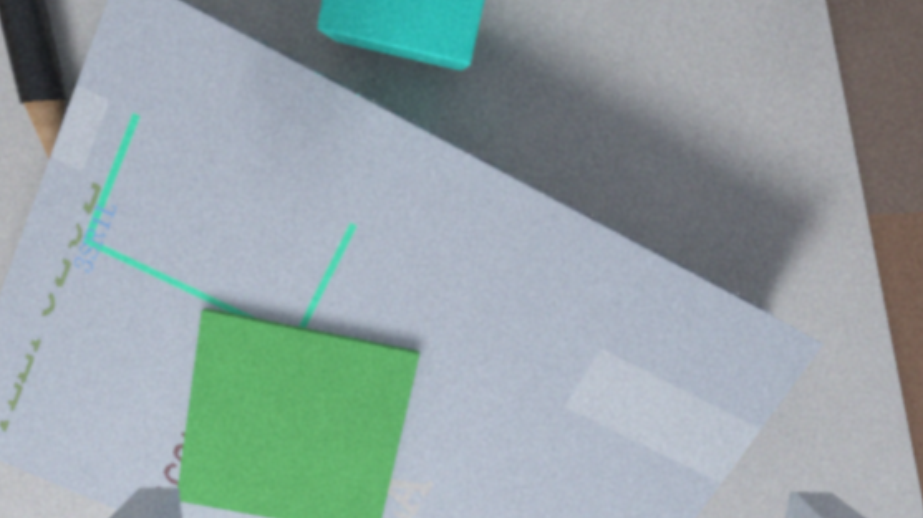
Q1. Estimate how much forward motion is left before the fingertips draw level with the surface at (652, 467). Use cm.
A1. 5.1

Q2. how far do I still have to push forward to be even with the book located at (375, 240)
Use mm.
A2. 50

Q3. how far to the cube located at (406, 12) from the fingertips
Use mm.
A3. 97

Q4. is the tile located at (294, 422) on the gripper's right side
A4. no

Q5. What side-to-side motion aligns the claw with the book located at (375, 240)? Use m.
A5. 0.022 to the left

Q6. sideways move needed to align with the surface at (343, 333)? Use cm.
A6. 3.0 to the left

